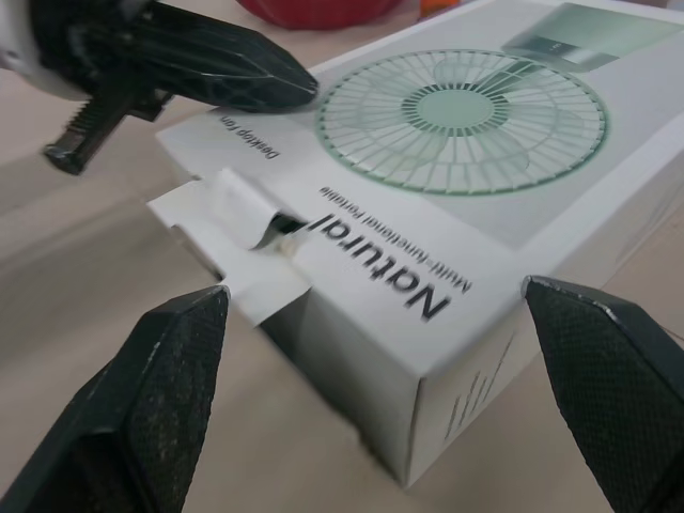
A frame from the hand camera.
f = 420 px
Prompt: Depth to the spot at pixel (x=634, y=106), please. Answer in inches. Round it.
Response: The spot at pixel (x=634, y=106) sits about 6 inches away.

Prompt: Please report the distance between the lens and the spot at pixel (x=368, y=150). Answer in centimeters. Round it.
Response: Looks like 16 centimeters.

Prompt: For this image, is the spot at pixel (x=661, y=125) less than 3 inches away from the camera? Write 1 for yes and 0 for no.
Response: 0

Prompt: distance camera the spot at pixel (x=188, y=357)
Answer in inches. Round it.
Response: 3 inches or so.

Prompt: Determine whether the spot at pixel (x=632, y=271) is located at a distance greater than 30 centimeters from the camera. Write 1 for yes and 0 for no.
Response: 0

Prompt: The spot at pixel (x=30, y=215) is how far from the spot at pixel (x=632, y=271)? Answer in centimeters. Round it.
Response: Close to 32 centimeters.

